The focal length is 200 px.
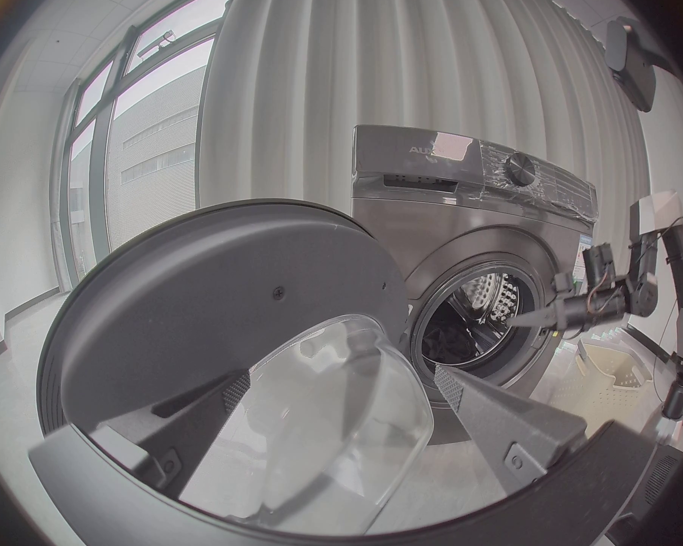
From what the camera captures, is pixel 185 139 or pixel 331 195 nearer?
pixel 331 195

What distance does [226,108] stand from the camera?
1.926 ft

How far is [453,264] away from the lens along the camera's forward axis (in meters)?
0.321

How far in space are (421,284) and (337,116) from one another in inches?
26.35

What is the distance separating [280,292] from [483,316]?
0.806 m

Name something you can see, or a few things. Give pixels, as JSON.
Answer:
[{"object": "cream perforated laundry basket", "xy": [602, 367]}]

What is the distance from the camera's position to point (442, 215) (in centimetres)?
29.1

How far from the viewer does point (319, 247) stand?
0.121 m

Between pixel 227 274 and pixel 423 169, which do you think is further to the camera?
pixel 423 169

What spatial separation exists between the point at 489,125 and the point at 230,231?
1017 mm

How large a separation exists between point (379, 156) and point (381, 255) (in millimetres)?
183

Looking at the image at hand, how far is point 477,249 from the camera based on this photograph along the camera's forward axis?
30.6 centimetres

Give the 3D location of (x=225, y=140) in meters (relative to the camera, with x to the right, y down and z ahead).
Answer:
(-0.481, -0.552, 0.641)

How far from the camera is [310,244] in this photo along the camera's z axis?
11.5 centimetres

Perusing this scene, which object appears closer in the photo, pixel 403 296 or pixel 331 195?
pixel 403 296

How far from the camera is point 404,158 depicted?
0.268m

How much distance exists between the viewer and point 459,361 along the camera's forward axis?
46.1cm

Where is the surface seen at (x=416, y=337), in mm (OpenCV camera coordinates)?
(150, 128, 367)
